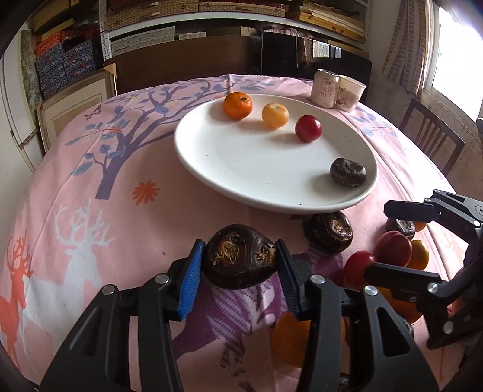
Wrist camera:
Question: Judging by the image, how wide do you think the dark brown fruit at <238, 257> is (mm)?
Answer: around 44 mm

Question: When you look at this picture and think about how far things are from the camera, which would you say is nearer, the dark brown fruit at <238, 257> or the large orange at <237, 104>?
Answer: the dark brown fruit

